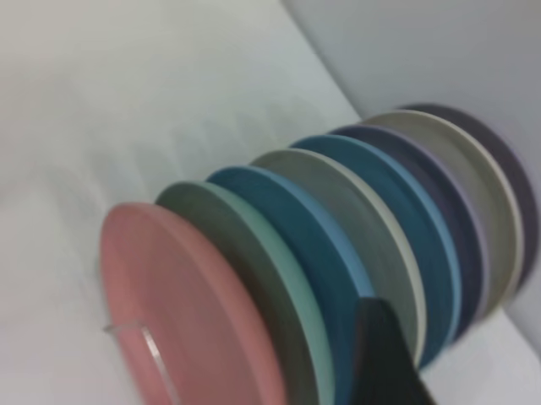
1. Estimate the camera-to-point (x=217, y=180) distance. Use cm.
32.6
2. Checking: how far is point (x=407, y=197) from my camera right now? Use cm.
30.6
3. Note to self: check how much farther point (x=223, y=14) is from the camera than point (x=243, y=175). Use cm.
26.5
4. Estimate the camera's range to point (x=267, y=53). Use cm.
57.9
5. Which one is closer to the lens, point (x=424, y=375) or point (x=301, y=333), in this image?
point (x=301, y=333)
